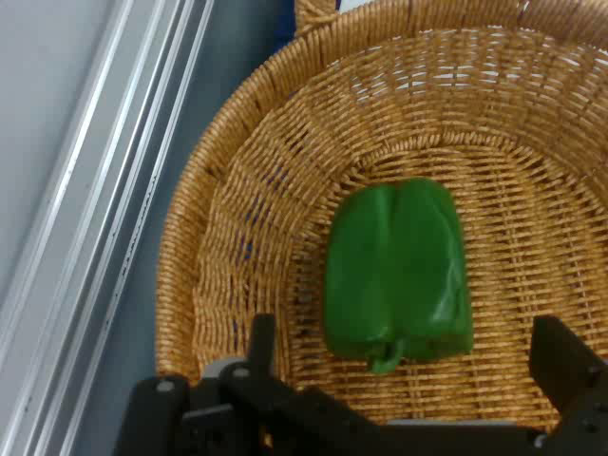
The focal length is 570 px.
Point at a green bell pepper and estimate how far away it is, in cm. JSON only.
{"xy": [399, 271], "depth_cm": 24.6}
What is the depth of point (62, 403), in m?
0.381
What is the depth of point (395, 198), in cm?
26.0
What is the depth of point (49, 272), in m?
0.395
